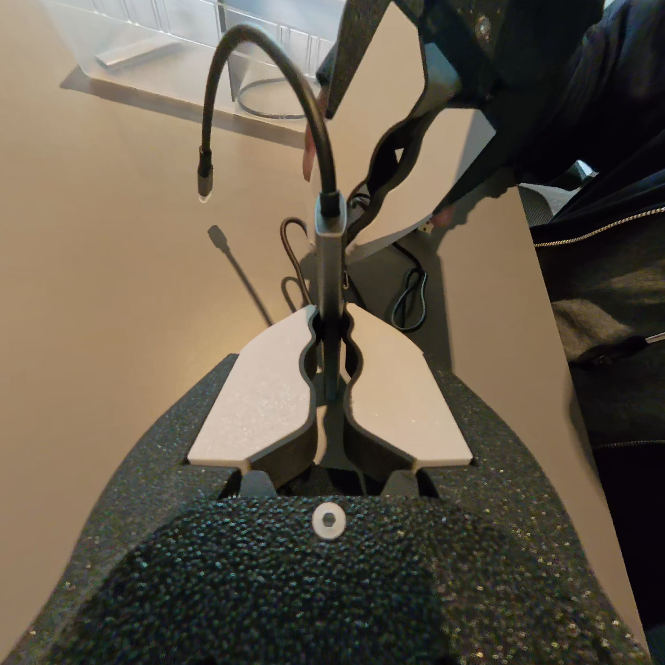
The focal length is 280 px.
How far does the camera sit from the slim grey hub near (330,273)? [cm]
8.8
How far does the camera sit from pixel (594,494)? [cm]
19.2
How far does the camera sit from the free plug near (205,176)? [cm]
17.5
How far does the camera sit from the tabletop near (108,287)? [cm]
18.4
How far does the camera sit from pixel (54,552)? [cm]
12.9
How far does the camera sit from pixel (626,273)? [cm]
24.2
